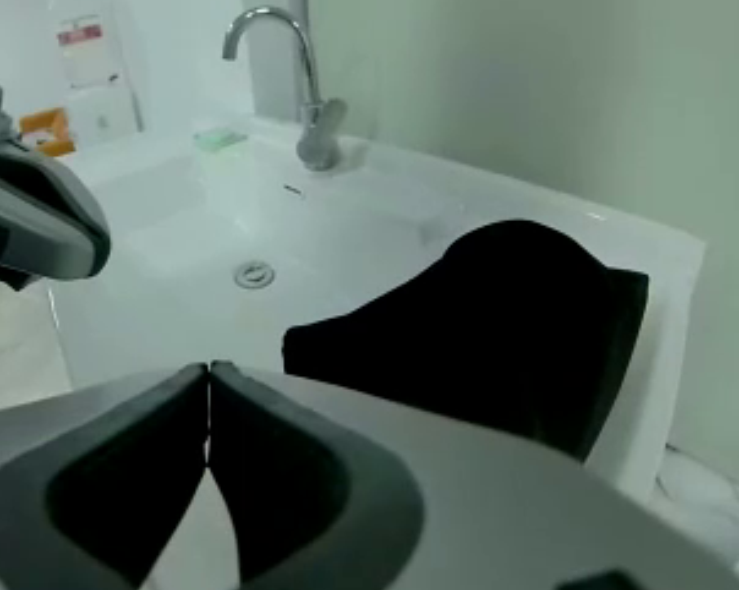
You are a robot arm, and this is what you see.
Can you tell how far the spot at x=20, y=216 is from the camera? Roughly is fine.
It's roughly 11 centimetres from the lens.

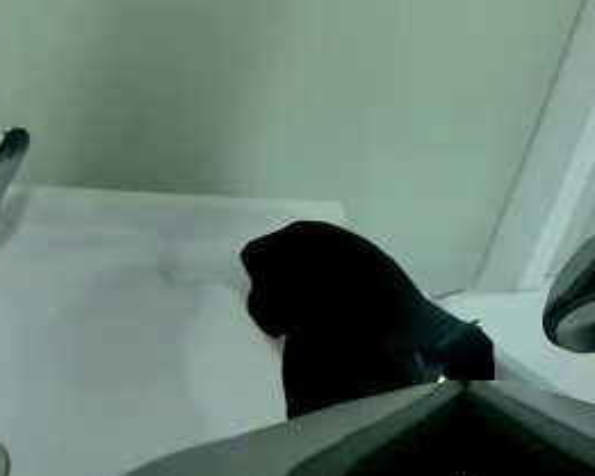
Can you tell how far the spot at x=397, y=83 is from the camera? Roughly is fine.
It's roughly 67 centimetres from the lens.

